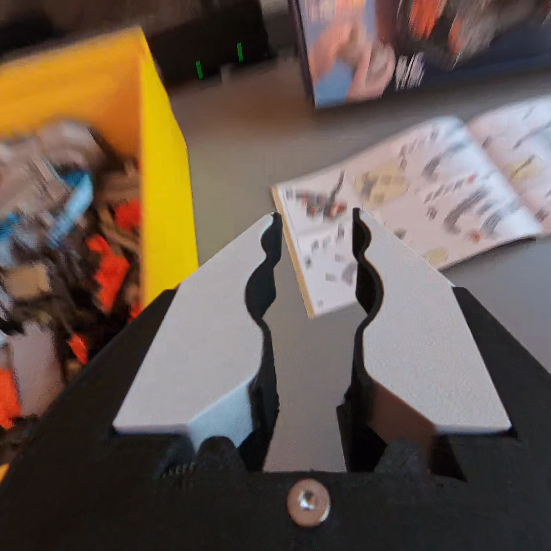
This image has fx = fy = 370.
Q: How distant is the spot at pixel column 121, row 18 from the spot at pixel column 34, row 43?
A) 49.8 in B) 29.9 in C) 18.0 in D) 82.9 in
A: C)
Q: Quick check: how far is the spot at pixel column 79, row 65 from the spot at pixel column 274, row 202?
A) 7.4 in B) 4.1 in
A: A)
Q: Camera distance of the spot at pixel column 34, row 43?
A) 75.9 in B) 161.0 in C) 341.3 in D) 35.8 in
A: A)
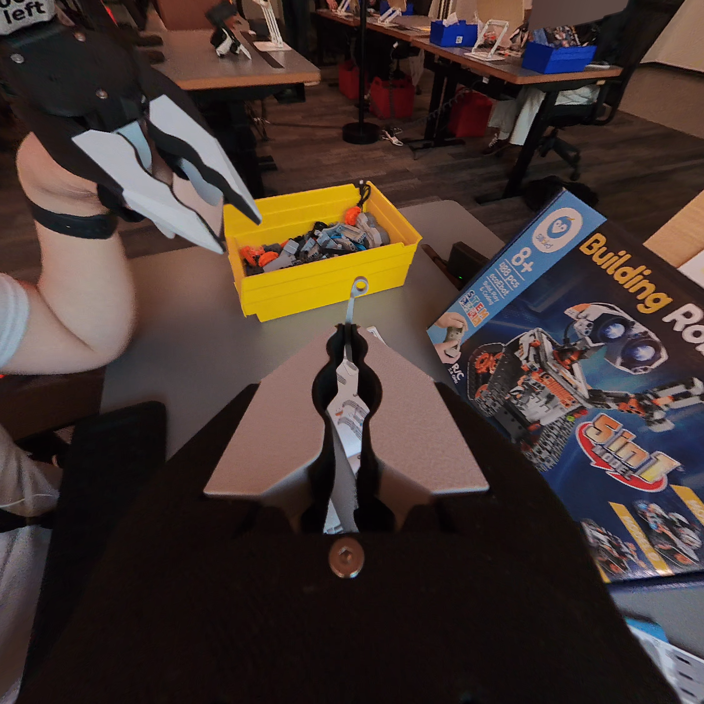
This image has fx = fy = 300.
Q: How distant is the spot at pixel column 20, row 100 from the spot at pixel column 234, row 245?
A) 30.7 in B) 44.9 in C) 21.0 in D) 14.3 in
A: D)
Q: Quick check: how far is the spot at pixel column 643, row 450 from the spot at pixel column 15, row 318?
A) 23.5 in B) 33.3 in C) 47.3 in
A: A)
Q: Camera distance of the spot at pixel column 20, row 100?
A) 3.6 in B) 6.9 in
A: B)
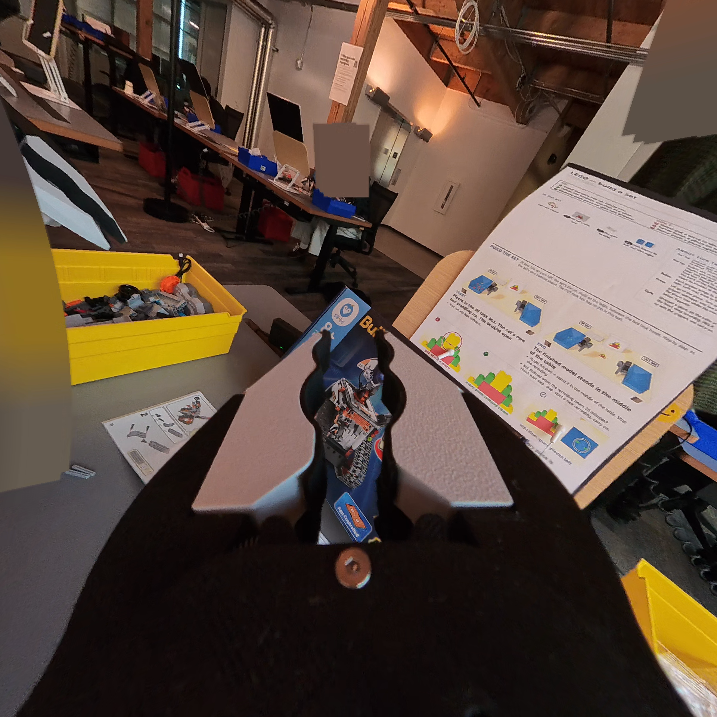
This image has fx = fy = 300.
Q: How distant is the spot at pixel column 130, row 96 from the spot at pixel column 221, row 500?
A) 97.8 in B) 195.4 in
A: B)
Q: Quick check: how far is the spot at pixel column 107, row 463 from the spot at pixel column 715, row 579?
A) 159.1 in B) 111.2 in C) 77.7 in
A: B)
Q: Camera distance of the spot at pixel column 715, row 579?
A) 12.3 in B) 65.1 in C) 37.3 in D) 21.4 in
A: B)
